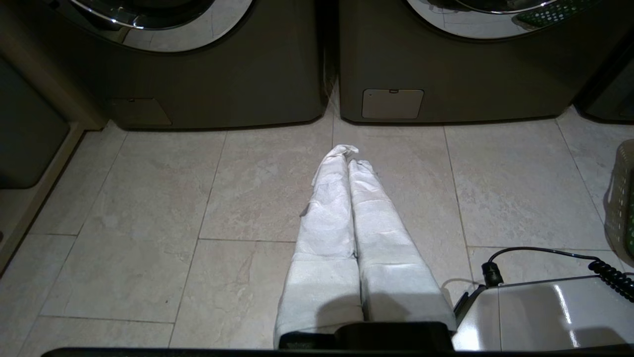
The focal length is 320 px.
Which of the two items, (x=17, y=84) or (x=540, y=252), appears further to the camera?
(x=17, y=84)

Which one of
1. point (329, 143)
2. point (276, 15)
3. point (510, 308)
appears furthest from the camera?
point (329, 143)

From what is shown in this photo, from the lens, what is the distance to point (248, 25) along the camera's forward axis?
74.2cm

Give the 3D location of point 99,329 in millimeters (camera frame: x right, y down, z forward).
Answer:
(-506, 346, 753)

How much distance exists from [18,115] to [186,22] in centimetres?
55.8

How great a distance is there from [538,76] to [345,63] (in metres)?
0.50

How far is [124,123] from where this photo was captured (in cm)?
103.9

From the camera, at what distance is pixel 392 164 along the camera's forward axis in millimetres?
935

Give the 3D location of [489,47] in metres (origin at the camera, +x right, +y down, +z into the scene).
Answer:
(0.408, -0.318, 0.756)

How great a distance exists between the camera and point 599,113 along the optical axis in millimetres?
929

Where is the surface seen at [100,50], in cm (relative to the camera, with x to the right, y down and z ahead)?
(-53.6, -32.7, 80.0)

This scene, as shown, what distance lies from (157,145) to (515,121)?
1.13 meters

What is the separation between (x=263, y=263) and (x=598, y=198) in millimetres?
877

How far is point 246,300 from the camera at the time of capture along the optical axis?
0.76 m

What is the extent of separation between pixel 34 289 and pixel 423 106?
114.0 cm

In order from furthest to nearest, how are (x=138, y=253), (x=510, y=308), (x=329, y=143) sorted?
(x=329, y=143)
(x=138, y=253)
(x=510, y=308)

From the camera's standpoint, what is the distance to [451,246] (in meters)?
0.79

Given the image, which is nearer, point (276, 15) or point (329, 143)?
point (276, 15)

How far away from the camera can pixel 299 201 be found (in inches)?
35.32

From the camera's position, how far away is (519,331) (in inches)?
18.45

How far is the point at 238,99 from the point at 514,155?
31.85 inches

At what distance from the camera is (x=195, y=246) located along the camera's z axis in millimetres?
848

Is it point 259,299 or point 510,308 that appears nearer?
point 510,308
